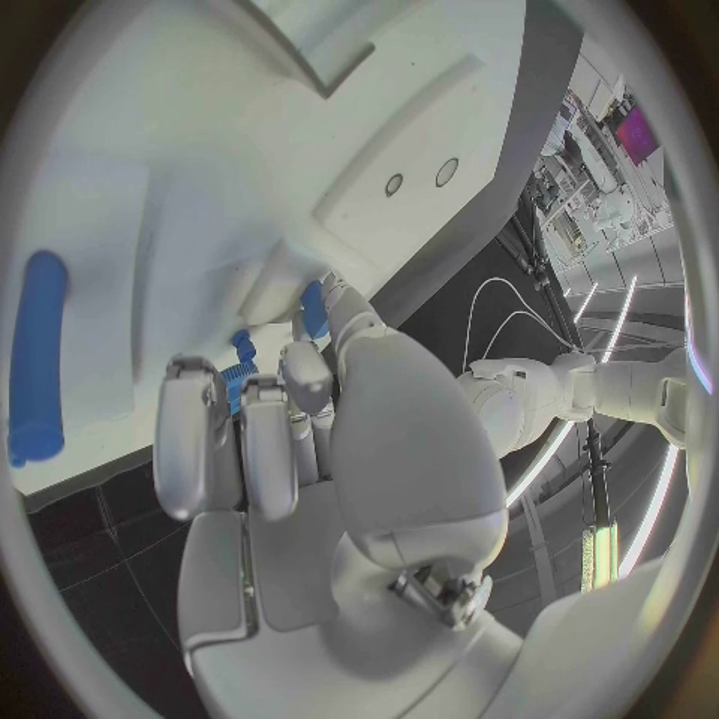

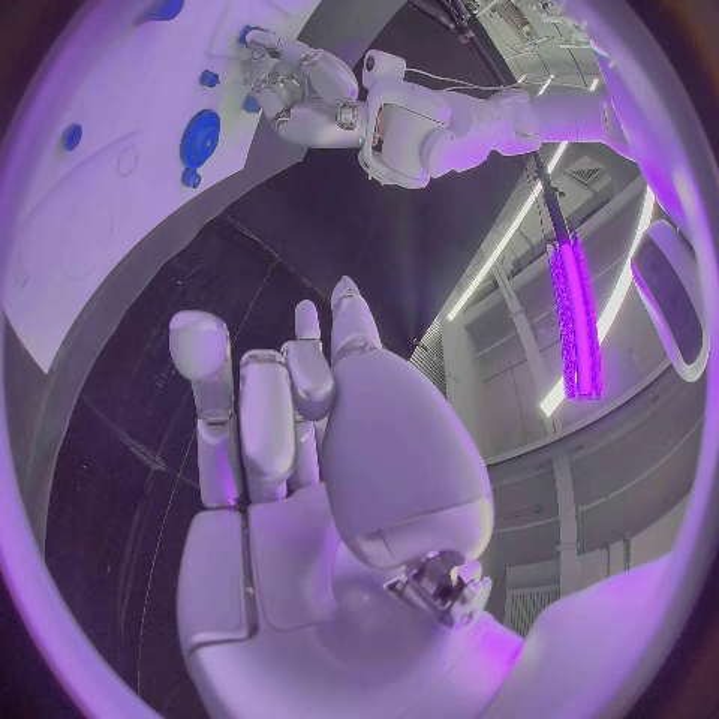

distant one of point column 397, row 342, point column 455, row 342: point column 455, row 342
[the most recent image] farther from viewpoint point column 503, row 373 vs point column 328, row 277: point column 503, row 373
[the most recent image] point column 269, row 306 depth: 92.7 centimetres
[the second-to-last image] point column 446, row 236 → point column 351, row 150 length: 20.3 centimetres
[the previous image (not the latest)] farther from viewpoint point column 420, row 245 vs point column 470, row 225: point column 470, row 225
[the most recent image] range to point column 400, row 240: 107.5 centimetres
